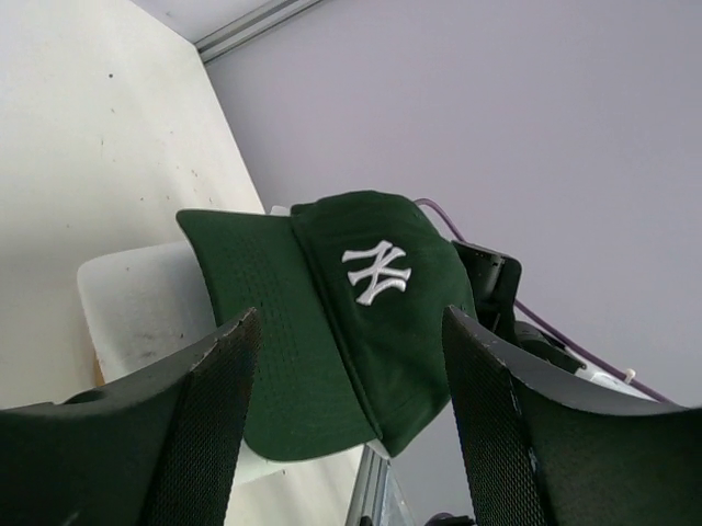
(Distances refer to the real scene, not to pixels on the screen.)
distance between point (115,471) and point (380,296): 193 millimeters.
distance between point (552,429) and point (302,460): 162 millimeters.
distance between point (496,282) and point (633,393): 158 millimeters.
point (115,471) z-depth: 61 millimeters.
further back: point (633,393) or point (302,460): Point (633,393).
farthest of point (603,302) and point (380,296): Point (603,302).
